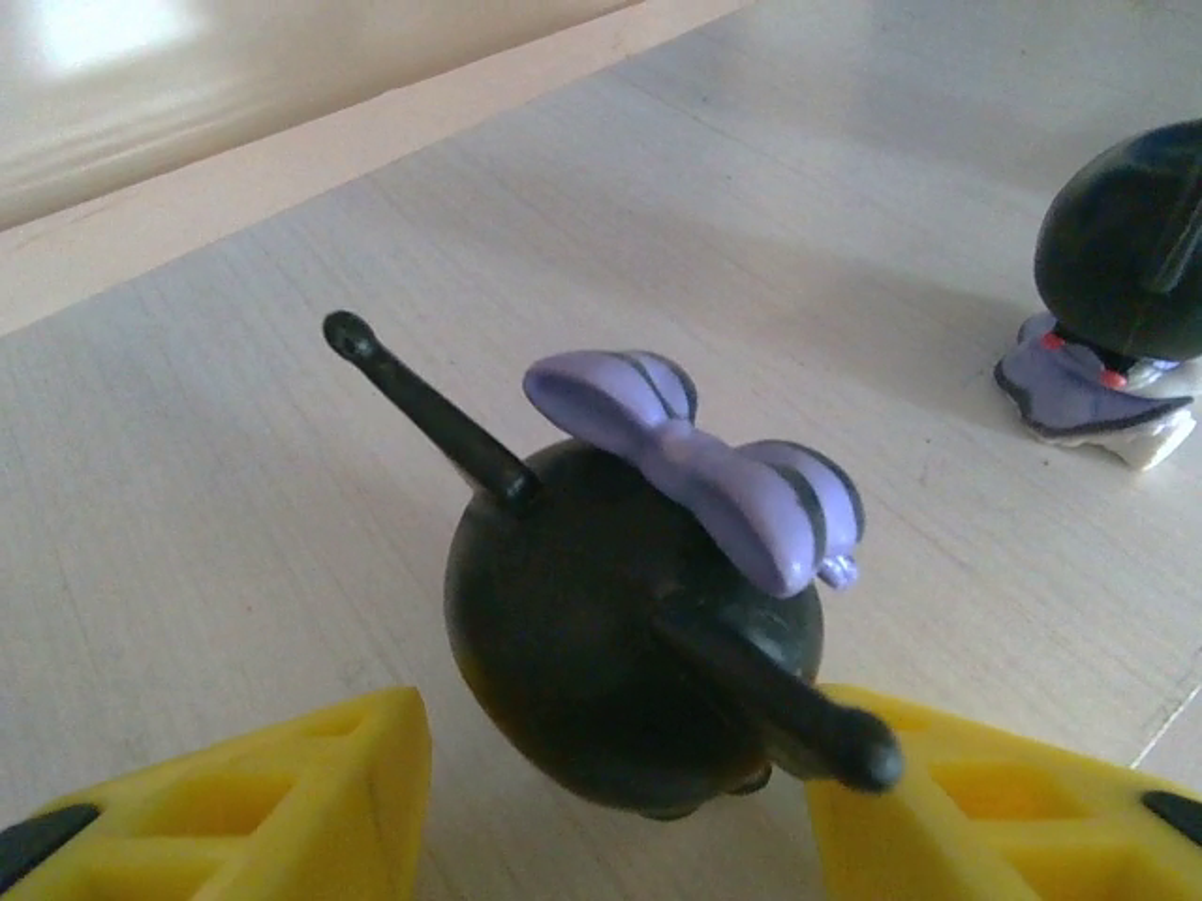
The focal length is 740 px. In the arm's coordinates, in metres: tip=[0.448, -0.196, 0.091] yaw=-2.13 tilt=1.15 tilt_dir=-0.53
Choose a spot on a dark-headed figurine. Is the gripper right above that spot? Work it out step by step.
Dark-headed figurine: pixel (635, 564)
Going straight down, the gripper lands at: (614, 724)
Gap right in the image ≈ 0.005 m
Gap up in the image ≈ -0.002 m
Image right, in the arm's axes = (cos(yaw), sin(yaw)) = (cos(-2.13), sin(-2.13)) = (-0.531, -0.848)
Image up, in the arm's axes = (-sin(yaw), cos(yaw)) = (0.848, -0.531)
Move = gap right * image right + gap up * image up = 0.005 * (-0.531, -0.848) + (-0.002) * (0.848, -0.531) = (-0.004, -0.003) m
Target = tip + move = (0.448, -0.196) + (-0.004, -0.003) = (0.444, -0.199) m
Distance to move = sqrt((-0.004)^2 + (-0.003)^2) = 0.005 m
Lined up (within 0.02 m)? 0.005 < 0.02, so yes
